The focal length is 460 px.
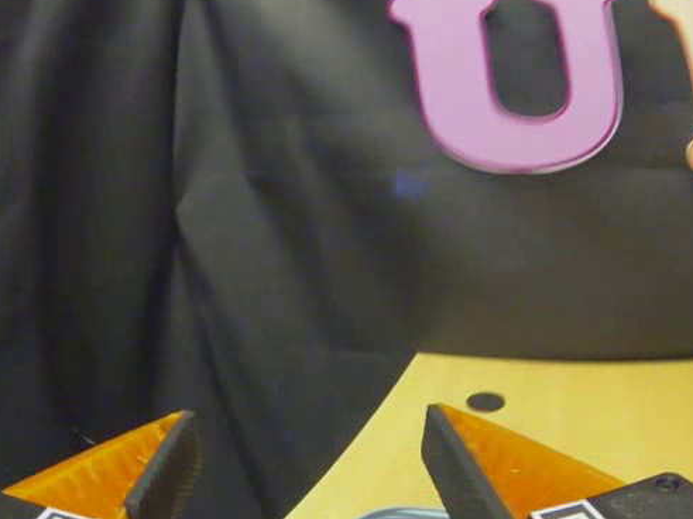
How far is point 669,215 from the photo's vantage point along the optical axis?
1.630ft

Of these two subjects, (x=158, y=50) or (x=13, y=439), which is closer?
(x=13, y=439)

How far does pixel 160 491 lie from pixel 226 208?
0.651m

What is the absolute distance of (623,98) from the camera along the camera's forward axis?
463mm

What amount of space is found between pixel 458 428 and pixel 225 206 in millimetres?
644

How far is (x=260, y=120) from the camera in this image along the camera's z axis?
67.5 cm

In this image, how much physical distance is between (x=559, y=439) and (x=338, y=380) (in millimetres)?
432

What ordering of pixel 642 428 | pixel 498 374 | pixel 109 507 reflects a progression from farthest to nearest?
pixel 498 374
pixel 642 428
pixel 109 507

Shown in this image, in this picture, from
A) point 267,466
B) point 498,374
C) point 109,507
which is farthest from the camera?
point 267,466

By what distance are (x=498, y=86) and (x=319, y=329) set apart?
528 millimetres

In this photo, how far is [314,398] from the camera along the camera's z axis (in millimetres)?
803

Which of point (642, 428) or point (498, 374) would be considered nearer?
point (642, 428)

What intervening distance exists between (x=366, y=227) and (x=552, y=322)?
33.3cm

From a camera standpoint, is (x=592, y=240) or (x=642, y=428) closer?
(x=642, y=428)

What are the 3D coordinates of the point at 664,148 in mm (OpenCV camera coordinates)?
(419, -151, 467)

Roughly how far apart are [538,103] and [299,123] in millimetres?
351

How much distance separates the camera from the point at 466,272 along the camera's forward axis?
65.4 cm

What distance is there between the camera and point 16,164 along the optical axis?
1.470 ft

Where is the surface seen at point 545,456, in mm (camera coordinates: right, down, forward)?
(56, 63, 107)

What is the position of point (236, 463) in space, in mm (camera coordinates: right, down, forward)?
(-207, 464, 795)

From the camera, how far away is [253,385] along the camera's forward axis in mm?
794

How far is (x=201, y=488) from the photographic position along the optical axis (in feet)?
2.436

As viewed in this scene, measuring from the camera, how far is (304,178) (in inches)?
27.15
